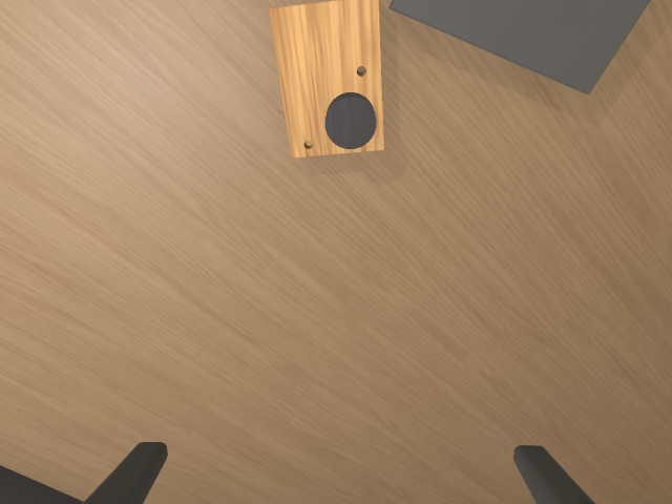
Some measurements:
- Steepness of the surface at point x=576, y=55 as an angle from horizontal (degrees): 0
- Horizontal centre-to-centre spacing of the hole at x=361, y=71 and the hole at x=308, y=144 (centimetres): 5.9
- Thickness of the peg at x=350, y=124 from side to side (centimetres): 3.3
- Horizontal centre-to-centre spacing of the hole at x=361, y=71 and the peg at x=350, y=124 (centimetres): 3.0
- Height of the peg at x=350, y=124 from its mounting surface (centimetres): 1.6
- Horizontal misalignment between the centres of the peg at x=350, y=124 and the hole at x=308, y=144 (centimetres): 3.4
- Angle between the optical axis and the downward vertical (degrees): 31
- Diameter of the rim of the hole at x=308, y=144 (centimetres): 0.6
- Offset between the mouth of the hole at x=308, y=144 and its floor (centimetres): 0.8
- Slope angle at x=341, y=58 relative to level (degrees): 0
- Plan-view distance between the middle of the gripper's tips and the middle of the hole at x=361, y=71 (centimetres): 5.0
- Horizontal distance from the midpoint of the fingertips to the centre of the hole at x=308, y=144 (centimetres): 2.7
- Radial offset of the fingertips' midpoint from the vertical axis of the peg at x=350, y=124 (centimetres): 2.1
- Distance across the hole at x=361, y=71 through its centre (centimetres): 0.6
